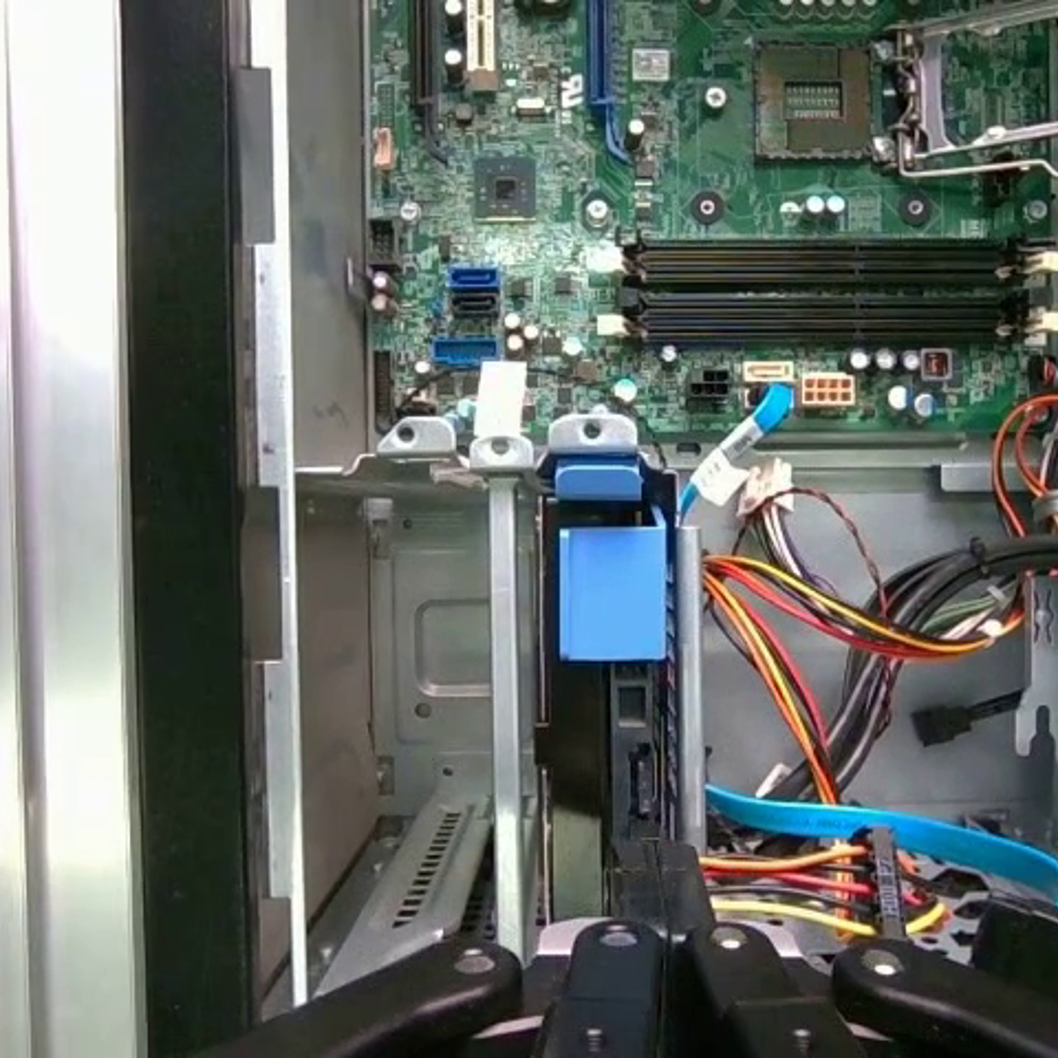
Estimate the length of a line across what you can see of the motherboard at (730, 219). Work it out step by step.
Physical span: about 24.1 cm
Opposite edges: (369, 219), (1050, 219)
Apparent span = 1050 - 369 = 681 px
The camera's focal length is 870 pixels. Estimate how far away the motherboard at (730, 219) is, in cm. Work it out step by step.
Distance from the camera = focal length * physical span / apparent span = 870 * 24.1 / 681 = 30.8 cm
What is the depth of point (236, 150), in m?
0.15
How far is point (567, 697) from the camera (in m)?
0.17
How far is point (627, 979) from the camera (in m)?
0.10
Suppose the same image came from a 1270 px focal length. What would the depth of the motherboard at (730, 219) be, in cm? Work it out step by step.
Distance from the camera = focal length * physical span / apparent span = 1270 * 24.1 / 681 = 44.9 cm
